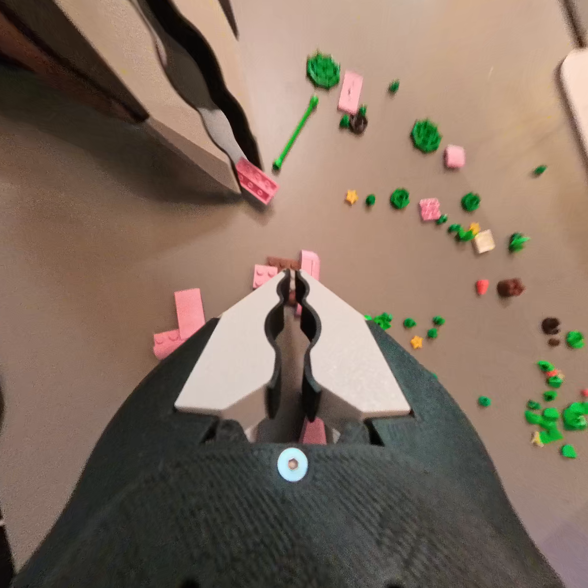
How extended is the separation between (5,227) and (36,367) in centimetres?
8.7

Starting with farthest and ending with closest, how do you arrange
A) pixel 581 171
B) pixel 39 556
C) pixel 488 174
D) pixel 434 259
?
pixel 581 171 > pixel 488 174 > pixel 434 259 > pixel 39 556

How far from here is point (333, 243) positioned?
0.193 m

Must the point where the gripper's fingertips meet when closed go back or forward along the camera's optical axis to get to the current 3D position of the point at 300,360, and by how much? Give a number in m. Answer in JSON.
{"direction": "forward", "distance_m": 0.027}

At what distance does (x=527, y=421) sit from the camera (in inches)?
8.45

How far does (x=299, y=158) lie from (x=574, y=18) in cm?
37.9

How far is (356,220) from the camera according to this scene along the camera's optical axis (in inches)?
7.85

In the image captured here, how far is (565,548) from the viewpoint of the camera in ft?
0.690

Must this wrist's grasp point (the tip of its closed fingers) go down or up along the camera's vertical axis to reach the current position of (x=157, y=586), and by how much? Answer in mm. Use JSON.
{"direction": "down", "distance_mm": 58}

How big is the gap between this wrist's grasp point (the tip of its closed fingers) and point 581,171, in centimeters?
33.7

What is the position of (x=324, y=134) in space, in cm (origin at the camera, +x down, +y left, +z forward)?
(-12.9, -2.4, 20.0)

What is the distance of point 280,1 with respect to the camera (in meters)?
0.201

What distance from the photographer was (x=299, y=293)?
0.126 meters

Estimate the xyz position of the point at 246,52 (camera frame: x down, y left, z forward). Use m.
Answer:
(-0.187, 0.037, 0.191)

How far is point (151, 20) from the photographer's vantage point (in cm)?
12.4

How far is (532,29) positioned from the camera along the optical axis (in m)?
0.260

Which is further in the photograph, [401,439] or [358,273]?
[358,273]

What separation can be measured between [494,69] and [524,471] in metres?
0.374

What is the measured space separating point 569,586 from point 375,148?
40.2 cm

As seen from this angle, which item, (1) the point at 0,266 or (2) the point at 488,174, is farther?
(2) the point at 488,174

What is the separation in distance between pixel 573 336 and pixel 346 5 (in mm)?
362

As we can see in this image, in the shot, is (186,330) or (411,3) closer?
(186,330)

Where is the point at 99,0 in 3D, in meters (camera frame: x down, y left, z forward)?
(-0.112, 0.074, 0.094)

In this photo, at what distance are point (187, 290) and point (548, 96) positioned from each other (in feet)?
1.318

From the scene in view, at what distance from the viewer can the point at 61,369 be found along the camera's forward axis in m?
0.149

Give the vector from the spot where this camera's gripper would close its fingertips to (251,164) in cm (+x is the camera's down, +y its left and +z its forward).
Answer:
(-7.4, 2.9, 1.5)

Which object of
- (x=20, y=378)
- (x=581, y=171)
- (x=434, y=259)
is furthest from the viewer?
(x=581, y=171)
